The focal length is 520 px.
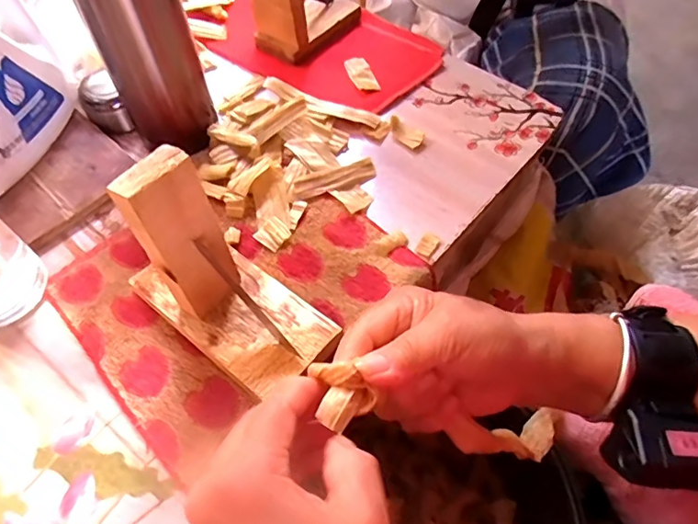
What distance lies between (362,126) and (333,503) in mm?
353

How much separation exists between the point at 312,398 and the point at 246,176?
0.237m

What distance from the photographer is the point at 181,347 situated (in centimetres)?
36.9

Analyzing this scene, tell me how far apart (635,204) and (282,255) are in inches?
20.93

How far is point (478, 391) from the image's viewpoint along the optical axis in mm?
289

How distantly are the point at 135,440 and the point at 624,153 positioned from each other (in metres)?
0.588

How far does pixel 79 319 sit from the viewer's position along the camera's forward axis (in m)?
0.380

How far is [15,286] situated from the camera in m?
0.365

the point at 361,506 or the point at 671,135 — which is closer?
the point at 361,506

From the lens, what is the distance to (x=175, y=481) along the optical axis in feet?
1.050

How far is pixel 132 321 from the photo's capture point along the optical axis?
379 mm

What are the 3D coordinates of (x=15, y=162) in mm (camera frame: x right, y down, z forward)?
(-280, -84, 434)

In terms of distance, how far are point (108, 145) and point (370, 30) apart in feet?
0.987

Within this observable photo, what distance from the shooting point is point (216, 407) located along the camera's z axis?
344mm

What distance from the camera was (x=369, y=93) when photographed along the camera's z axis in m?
0.509

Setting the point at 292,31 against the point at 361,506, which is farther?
the point at 292,31

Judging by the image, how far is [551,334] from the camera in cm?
28.9

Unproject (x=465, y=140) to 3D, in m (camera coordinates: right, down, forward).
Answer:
(0.107, -0.112, 0.478)

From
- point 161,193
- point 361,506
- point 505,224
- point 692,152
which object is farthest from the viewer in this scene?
point 692,152

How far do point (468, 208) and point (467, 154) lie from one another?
64 millimetres

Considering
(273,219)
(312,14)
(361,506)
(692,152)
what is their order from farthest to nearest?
1. (692,152)
2. (312,14)
3. (273,219)
4. (361,506)

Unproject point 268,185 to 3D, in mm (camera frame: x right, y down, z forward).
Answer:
(-68, -64, 434)

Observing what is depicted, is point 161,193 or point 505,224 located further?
point 505,224
